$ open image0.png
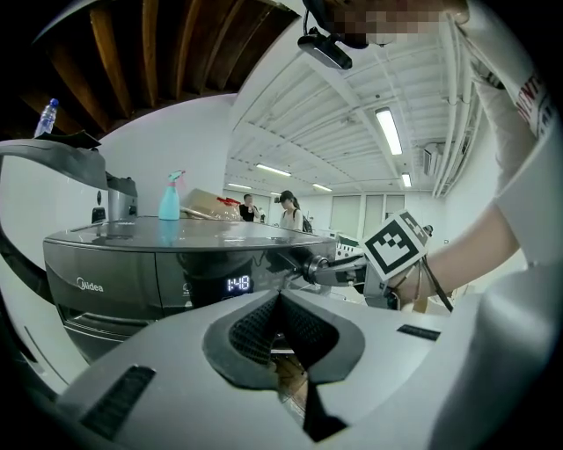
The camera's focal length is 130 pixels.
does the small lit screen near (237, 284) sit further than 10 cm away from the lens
yes
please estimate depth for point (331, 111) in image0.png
165 cm
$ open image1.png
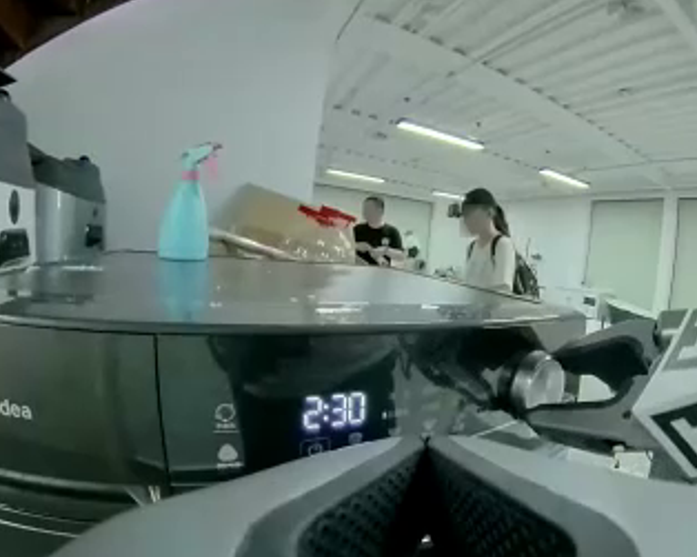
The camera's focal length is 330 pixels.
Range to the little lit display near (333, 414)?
20 cm
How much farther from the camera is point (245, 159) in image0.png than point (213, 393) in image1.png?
378 cm
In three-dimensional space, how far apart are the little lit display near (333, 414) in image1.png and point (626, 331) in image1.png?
23 cm
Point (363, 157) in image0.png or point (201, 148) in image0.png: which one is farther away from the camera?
point (363, 157) in image0.png
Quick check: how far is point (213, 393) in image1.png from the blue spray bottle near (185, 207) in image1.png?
44 cm
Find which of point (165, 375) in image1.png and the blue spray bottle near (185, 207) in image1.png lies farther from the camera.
the blue spray bottle near (185, 207) in image1.png
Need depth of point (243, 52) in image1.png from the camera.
149 cm
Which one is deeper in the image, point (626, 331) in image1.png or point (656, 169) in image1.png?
point (656, 169) in image1.png
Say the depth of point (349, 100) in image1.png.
392 cm
